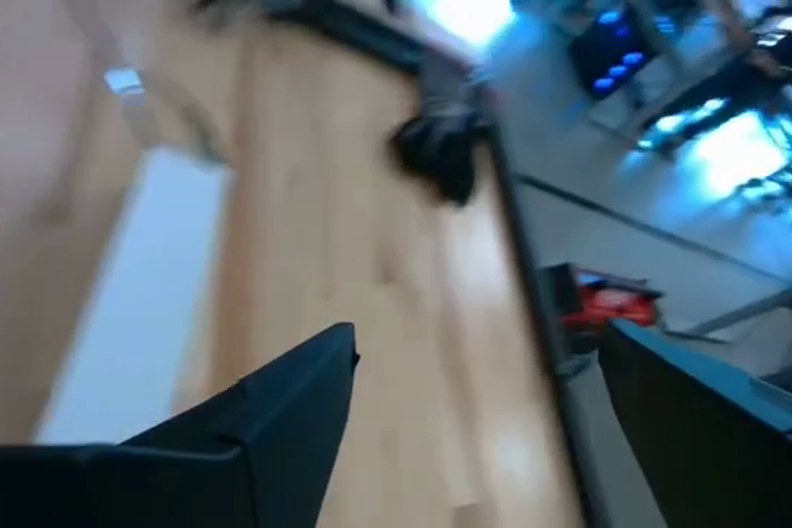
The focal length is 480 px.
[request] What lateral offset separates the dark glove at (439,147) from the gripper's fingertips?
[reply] 2.2 cm to the left
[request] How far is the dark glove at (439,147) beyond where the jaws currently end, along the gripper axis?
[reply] roughly 41.8 cm
